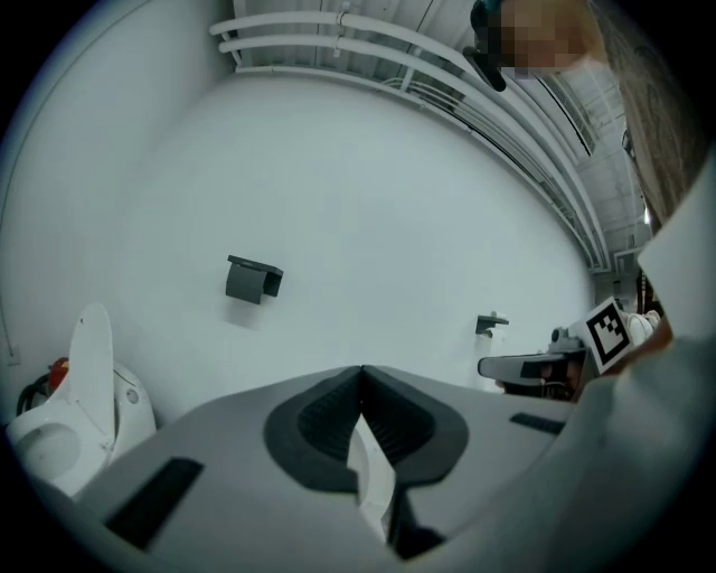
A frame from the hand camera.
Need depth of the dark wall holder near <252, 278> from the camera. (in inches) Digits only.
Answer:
18.8
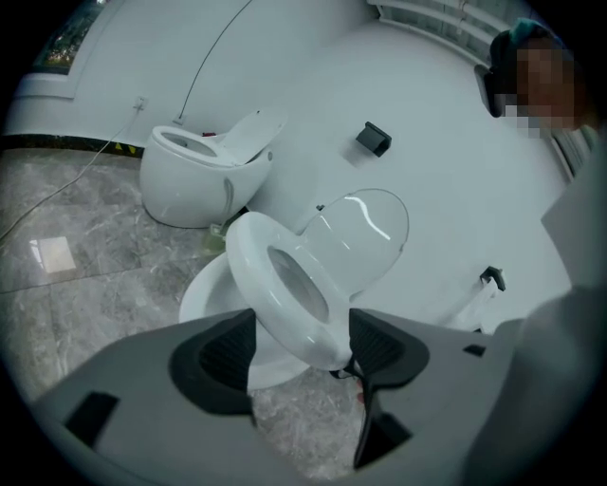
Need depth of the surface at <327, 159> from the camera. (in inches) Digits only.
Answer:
32.9
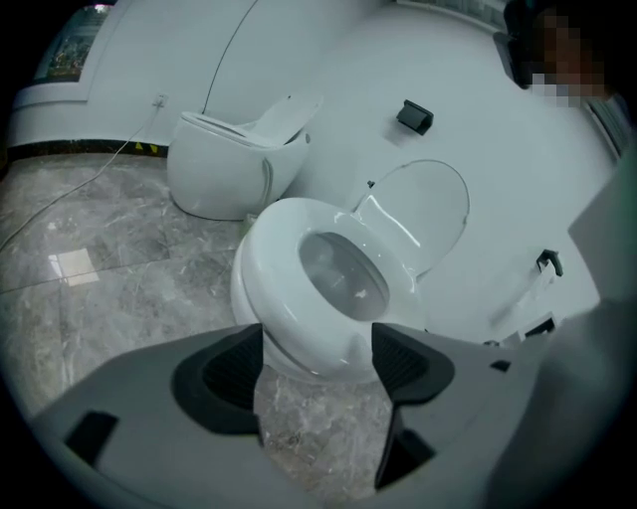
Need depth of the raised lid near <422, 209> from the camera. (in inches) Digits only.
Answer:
17.5
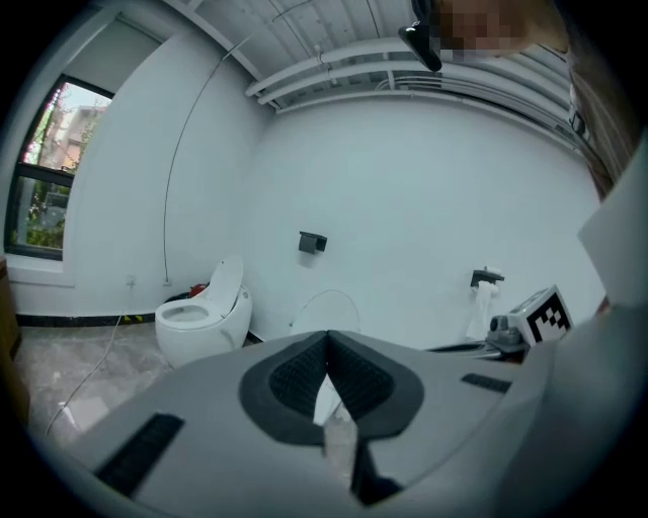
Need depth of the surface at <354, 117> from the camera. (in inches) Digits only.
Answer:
40.2
